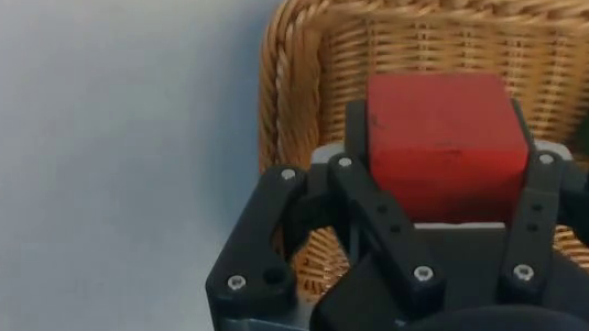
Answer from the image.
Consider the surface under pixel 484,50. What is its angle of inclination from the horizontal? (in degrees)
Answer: 5
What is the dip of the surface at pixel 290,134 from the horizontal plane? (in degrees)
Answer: 71
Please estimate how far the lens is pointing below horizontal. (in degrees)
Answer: 56
